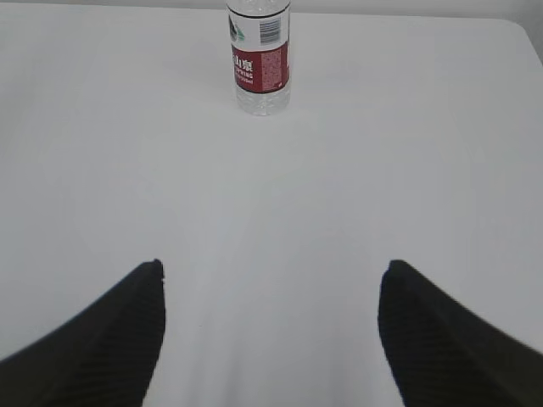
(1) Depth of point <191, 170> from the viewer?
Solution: 433 millimeters
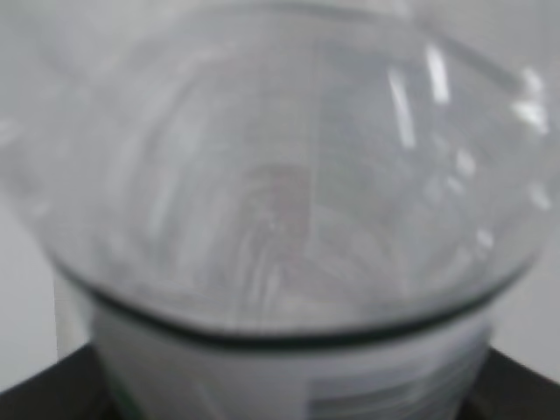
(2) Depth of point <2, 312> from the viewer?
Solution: 356 millimeters
